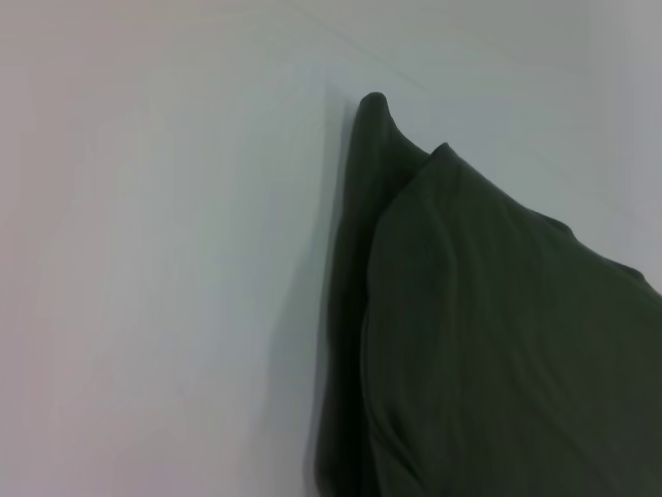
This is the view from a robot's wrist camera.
Between the shirt at (495,342) and the spot at pixel (615,223), which is further from where the shot was taken?
Answer:
The spot at pixel (615,223)
Quick one: depth of the spot at pixel (573,468)? A rough figure will do. Spell it out.
Answer:
Eleven inches
Which is farther away in this picture, the spot at pixel (328,203) or the spot at pixel (102,197)?
Answer:
The spot at pixel (328,203)
Distance from camera to the spot at pixel (516,194) minus distance to the spot at pixel (233,175): what is it? A rough figure will do. Spell it out.
Answer:
Five inches
How far is the spot at pixel (189,236) from where the picture was taken? A rough figure will do. Spell it out.
Answer:
Nine inches
distance the spot at pixel (573,468) and the spot at pixel (615,223)
A rough figure will do. Spell it out.
Answer:
Eight inches
